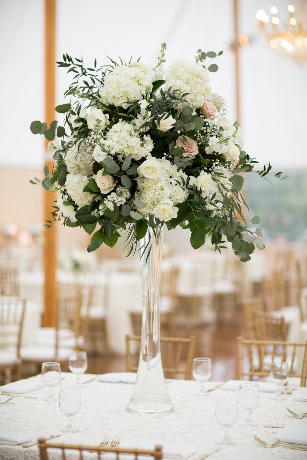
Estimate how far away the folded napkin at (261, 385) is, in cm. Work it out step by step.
Endpoints: (222, 385), (276, 387)
True size ≈ 25.5 cm
Size in pixels = √((276 − 222)² + (387 − 385)²) = 54 px
Focal length ≈ 580 px
Distance from the camera = focal length × true size ÷ size in pixels = 580 × 25.5 ÷ 54 = 273.9 cm
